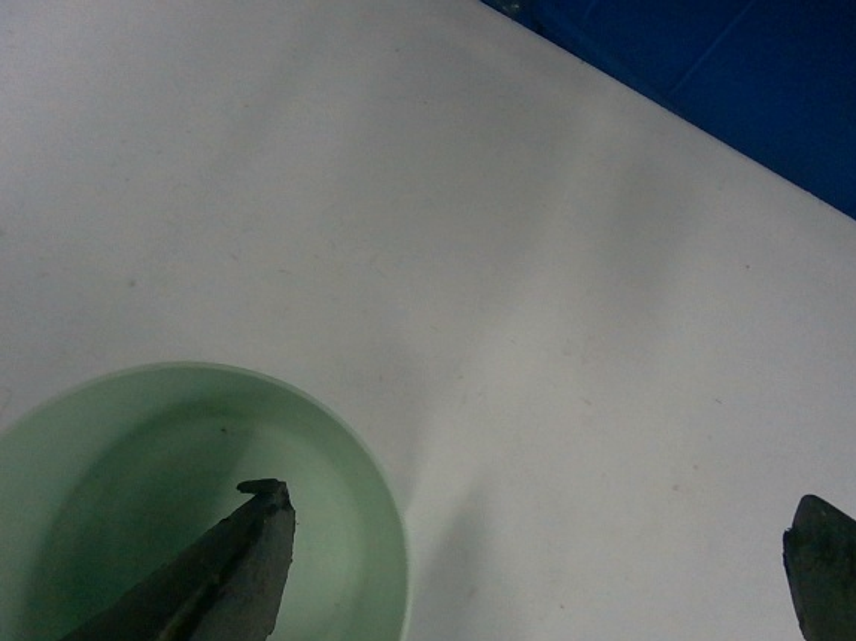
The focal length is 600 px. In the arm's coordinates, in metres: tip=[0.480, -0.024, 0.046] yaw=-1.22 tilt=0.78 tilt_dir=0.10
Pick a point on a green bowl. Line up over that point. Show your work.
Green bowl: at (151, 449)
Spot straight below the gripper: (444, 506)
Error right in the image ≈ -0.092 m
Error up in the image ≈ 0.016 m
Image right, in the arm's axes = (cos(yaw), sin(yaw)) = (cos(-1.22), sin(-1.22)) = (0.344, -0.939)
Image up, in the arm's axes = (-sin(yaw), cos(yaw)) = (0.939, 0.344)
Move = error right * image right + error up * image up = -0.092 * (0.344, -0.939) + 0.016 * (0.939, 0.344) = (-0.017, 0.092) m
Target = tip + move = (0.480, -0.024) + (-0.017, 0.092) = (0.463, 0.068) m
Distance to move = sqrt((-0.017)^2 + 0.092^2) = 0.094 m
Already lined up (within 0.02 m)? 0.094 >= 0.02, so no
